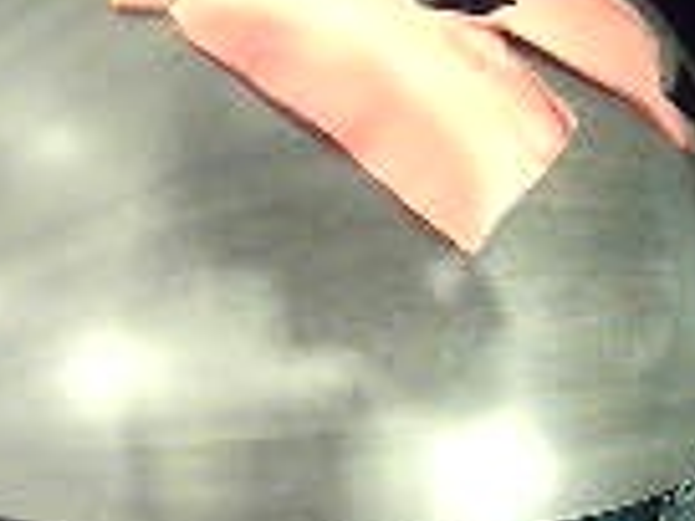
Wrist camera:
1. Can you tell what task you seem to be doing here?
Not clear from this photo
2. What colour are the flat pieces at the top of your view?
Pinkish orange
3. Judge whether the table at pixel x=120, y=257 lies more than 9 inches away from the camera. Reply YES or NO.
YES
4. What is the true 3D distance from the table at pixel x=120, y=257 to pixel x=436, y=513 in inches? Round it.
The distance is about 13 inches.
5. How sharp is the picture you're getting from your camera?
Blurry and low-resolution
